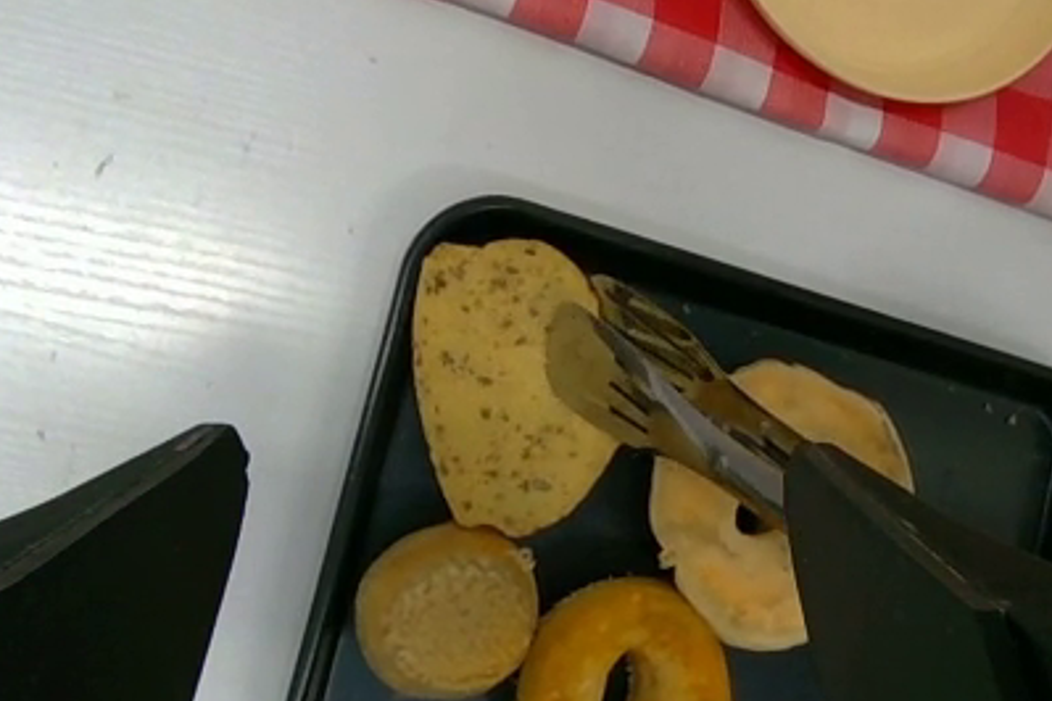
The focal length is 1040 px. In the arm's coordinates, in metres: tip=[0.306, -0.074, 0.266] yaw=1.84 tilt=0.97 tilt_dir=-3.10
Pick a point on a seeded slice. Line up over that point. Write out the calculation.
Seeded slice: at (486, 380)
Going straight down, the gripper lands at: (323, 412)
Gap right in the picture ≈ 0.056 m
Gap up in the picture ≈ 0.012 m
Picture right, in the arm's axes = (cos(yaw), sin(yaw)) = (cos(1.84), sin(1.84)) = (-0.266, 0.964)
Picture up, in the arm's axes = (-sin(yaw), cos(yaw)) = (-0.964, -0.266)
Move = gap right · picture right + gap up · picture up = 0.056 · (-0.266, 0.964) + 0.012 · (-0.964, -0.266) = (-0.026, 0.051) m
New position = tip + move = (0.306, -0.074) + (-0.026, 0.051) = (0.280, -0.023) m
Length of the move = √((-0.026)² + 0.051²) = 0.057 m
Lined up before moving (within 0.02 m)? 0.057 ≥ 0.02, so no
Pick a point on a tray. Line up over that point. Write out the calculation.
Tray: at (1026, 420)
Going straight down, the gripper lands at: (323, 412)
Gap right in the picture ≈ 0.324 m
Gap up in the picture ≈ -0.002 m
Picture right, in the arm's axes = (cos(yaw), sin(yaw)) = (cos(1.84), sin(1.84)) = (-0.266, 0.964)
Picture up, in the arm's axes = (-sin(yaw), cos(yaw)) = (-0.964, -0.266)
Move = gap right · picture right + gap up · picture up = 0.324 · (-0.266, 0.964) + (-0.002) · (-0.964, -0.266) = (-0.084, 0.313) m
New position = tip + move = (0.306, -0.074) + (-0.084, 0.313) = (0.222, 0.239) m
Length of the move = √((-0.084)² + 0.313²) = 0.324 m
Lined up before moving (within 0.02 m)? 0.324 ≥ 0.02, so no
